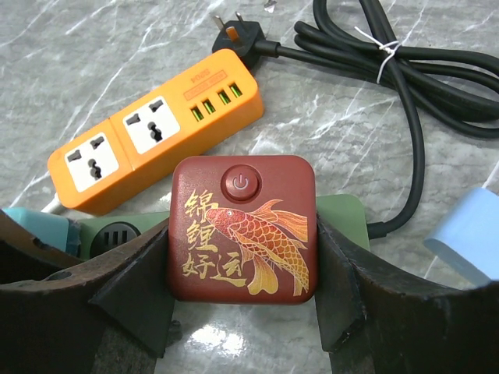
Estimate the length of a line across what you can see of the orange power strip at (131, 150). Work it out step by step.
Real span ≈ 15.7 cm
Edges: (57, 196), (251, 76)
Apparent span = √((251 − 57)² + (196 − 76)²) = 228 px
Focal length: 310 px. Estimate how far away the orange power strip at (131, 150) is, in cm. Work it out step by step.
Distance = focal length × real span / apparent span = 310 × 15.7 / 228 = 21.3 cm
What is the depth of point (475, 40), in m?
0.228
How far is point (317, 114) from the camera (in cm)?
23.1
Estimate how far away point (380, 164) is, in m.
0.215
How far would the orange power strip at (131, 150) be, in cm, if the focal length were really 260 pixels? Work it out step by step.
Distance = focal length × real span / apparent span = 260 × 15.7 / 228 = 17.9 cm
